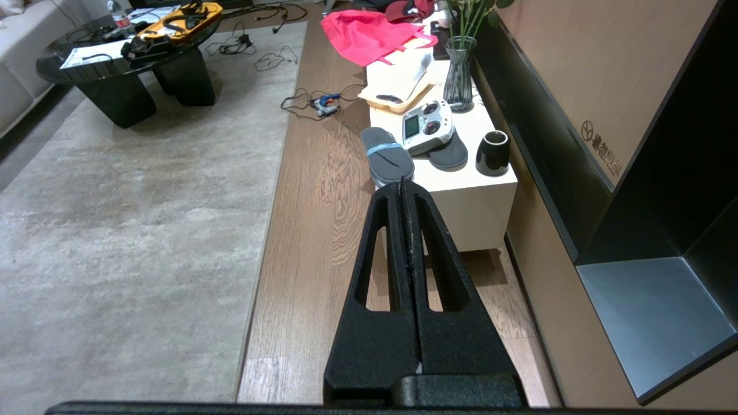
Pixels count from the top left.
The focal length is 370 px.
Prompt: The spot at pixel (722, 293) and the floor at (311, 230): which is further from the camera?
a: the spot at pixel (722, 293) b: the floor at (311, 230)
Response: b

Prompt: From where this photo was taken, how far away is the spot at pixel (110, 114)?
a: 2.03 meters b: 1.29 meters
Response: a

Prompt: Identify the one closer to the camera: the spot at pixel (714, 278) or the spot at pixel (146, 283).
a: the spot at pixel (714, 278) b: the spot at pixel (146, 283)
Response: a

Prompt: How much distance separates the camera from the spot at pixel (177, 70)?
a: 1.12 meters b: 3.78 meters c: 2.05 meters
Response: c

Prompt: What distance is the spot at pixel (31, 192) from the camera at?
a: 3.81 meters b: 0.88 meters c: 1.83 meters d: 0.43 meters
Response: c

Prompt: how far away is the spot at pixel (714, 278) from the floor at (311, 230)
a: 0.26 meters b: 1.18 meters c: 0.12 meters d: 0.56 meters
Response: b

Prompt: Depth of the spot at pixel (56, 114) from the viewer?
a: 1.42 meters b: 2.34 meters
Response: b

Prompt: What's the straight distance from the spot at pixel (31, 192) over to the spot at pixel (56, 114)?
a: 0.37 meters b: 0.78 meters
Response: b

